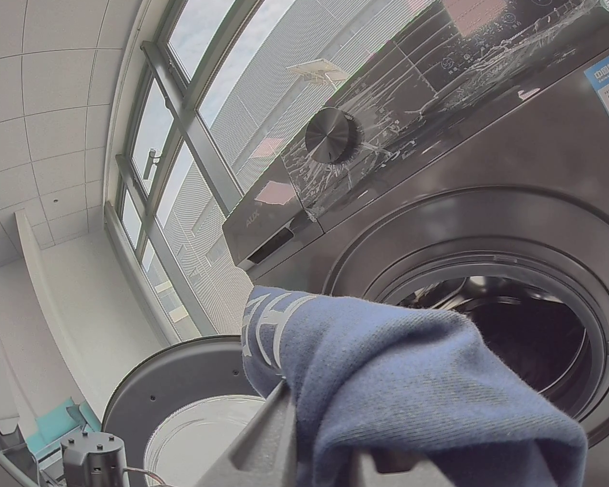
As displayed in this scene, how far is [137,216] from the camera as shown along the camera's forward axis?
2.840 m

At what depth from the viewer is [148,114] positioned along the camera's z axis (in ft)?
6.624

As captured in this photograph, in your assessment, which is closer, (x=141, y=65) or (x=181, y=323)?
(x=141, y=65)

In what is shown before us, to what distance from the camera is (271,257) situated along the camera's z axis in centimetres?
39.1

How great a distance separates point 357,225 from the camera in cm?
27.9

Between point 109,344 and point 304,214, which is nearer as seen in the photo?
point 304,214

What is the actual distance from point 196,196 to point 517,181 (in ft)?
6.834

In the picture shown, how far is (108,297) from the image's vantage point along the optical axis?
3.120 metres

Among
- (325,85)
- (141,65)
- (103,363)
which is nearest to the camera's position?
(325,85)

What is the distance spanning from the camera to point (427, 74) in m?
0.176

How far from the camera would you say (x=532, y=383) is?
27.8 centimetres

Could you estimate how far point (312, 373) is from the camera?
0.069 m

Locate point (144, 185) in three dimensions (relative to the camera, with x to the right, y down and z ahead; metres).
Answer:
(-1.735, -0.633, 2.424)

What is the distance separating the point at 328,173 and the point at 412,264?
138 mm

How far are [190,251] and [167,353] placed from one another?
7.135 feet

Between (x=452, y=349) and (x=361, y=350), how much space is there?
0.085 feet

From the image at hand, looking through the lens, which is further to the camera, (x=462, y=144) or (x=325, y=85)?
(x=325, y=85)

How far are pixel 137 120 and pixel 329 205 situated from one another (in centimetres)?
282.7

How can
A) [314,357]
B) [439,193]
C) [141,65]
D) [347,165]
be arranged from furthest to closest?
[141,65] > [347,165] > [439,193] > [314,357]

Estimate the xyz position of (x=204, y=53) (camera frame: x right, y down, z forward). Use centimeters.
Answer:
(-66.1, -123.6, 133.0)

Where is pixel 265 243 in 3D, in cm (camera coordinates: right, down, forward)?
(-5.8, 0.0, 37.3)

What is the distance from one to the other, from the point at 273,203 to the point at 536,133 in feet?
1.007

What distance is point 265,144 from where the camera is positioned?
53.36 inches
